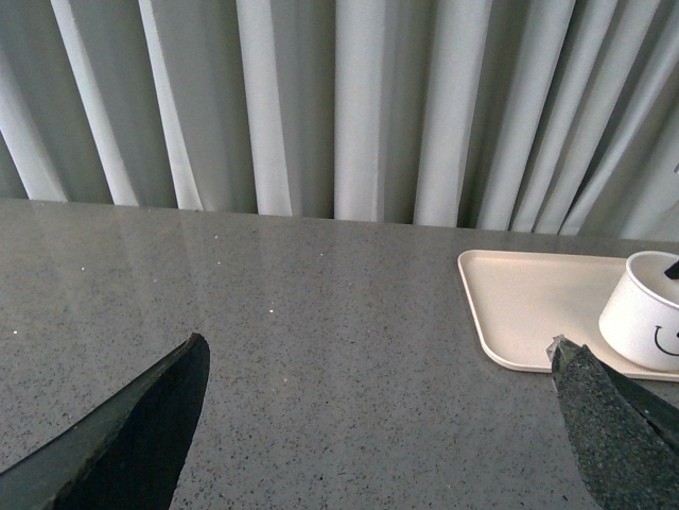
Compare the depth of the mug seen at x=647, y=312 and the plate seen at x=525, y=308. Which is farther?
the plate

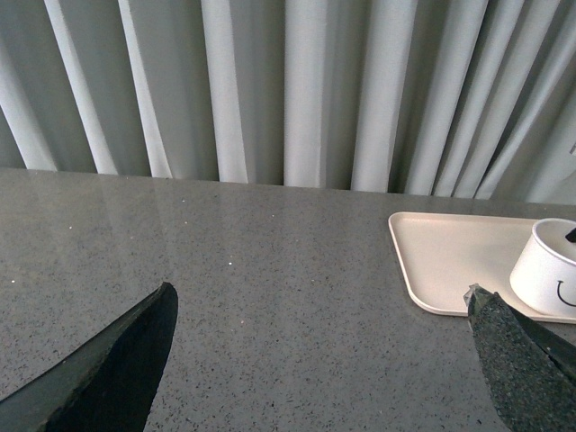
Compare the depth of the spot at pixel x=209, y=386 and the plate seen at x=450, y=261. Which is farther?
the plate seen at x=450, y=261

